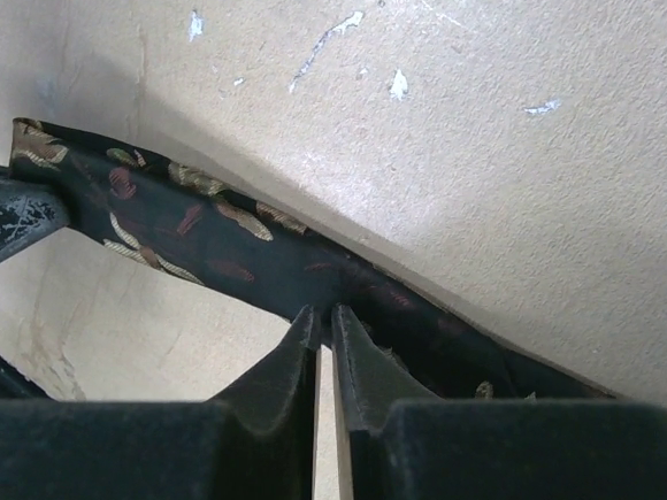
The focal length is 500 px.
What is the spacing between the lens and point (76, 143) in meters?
0.157

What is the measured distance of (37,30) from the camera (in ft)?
0.636

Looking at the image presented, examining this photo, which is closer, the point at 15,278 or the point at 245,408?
the point at 245,408

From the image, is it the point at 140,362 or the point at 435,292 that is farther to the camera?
the point at 140,362

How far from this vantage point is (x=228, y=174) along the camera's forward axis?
17.1 centimetres

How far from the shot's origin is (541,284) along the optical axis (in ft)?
0.434

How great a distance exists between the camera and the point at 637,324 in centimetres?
12.4

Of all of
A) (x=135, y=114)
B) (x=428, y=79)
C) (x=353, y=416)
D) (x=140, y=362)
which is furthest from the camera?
(x=140, y=362)

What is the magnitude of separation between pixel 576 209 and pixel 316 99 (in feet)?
0.252

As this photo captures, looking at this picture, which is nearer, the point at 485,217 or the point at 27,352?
the point at 485,217

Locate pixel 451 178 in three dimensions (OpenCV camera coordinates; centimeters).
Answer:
(3.2, -1.9, 13.5)

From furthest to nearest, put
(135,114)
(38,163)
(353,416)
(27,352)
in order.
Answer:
(27,352), (135,114), (38,163), (353,416)

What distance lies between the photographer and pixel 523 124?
0.123m

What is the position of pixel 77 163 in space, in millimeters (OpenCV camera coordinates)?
(-80, -27, 156)

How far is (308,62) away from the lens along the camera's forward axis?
144mm

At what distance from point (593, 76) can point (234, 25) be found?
101 mm

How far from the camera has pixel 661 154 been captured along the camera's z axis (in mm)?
111

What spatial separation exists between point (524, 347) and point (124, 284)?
16.6 cm

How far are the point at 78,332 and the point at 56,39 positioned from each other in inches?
5.45

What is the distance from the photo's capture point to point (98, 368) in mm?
253

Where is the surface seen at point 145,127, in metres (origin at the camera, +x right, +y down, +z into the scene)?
(-0.069, -0.045, 0.183)

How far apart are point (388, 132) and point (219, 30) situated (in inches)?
2.50
